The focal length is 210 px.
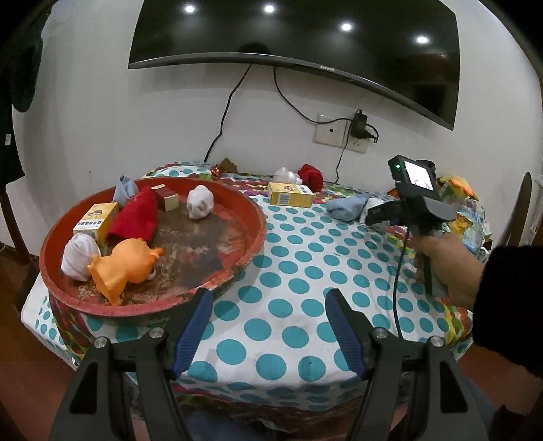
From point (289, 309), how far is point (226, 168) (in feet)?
1.488

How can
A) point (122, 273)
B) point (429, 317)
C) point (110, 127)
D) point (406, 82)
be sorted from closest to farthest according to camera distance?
point (122, 273), point (429, 317), point (406, 82), point (110, 127)

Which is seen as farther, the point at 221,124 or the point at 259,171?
the point at 259,171

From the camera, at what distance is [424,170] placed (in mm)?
265

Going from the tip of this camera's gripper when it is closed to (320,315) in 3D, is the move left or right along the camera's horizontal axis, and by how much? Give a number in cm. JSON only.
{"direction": "right", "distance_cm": 5.3}

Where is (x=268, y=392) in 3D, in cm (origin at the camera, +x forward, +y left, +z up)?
(14.3, -0.1, -13.8)

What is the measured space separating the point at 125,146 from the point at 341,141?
0.651 meters

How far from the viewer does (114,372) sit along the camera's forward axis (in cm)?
5.2

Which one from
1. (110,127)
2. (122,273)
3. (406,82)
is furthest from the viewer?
(110,127)

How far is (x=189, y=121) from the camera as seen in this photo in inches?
18.86

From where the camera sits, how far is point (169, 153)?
1.715ft

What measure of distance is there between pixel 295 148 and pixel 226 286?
1.510 feet

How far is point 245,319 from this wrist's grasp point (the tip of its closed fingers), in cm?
7.2

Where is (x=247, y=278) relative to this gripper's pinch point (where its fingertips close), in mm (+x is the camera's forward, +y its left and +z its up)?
(99, 23, -15)

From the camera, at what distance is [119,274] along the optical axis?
0.504 feet

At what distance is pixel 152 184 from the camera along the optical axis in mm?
358

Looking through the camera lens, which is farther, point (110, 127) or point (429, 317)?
point (110, 127)

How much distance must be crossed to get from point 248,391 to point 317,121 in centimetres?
59.0

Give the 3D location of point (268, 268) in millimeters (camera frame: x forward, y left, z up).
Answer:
(249, 0, -41)

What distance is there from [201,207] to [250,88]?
1.212ft

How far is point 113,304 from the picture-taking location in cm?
15.1

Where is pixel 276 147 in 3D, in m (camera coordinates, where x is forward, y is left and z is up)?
(0.539, -0.024, 0.240)

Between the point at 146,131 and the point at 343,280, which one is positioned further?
the point at 146,131

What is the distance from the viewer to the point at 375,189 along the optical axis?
61.8cm

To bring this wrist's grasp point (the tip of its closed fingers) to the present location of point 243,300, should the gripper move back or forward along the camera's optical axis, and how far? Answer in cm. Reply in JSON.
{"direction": "forward", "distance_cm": 7.1}

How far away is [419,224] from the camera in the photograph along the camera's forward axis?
0.230 meters

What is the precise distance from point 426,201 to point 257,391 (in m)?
0.278
